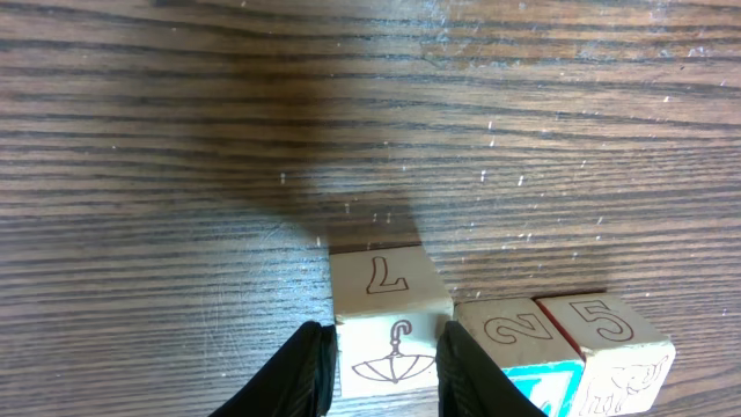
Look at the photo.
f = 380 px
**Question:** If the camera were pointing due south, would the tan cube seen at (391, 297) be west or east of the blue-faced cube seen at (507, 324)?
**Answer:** East.

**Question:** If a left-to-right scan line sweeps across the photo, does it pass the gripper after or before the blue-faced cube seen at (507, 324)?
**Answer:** Before.

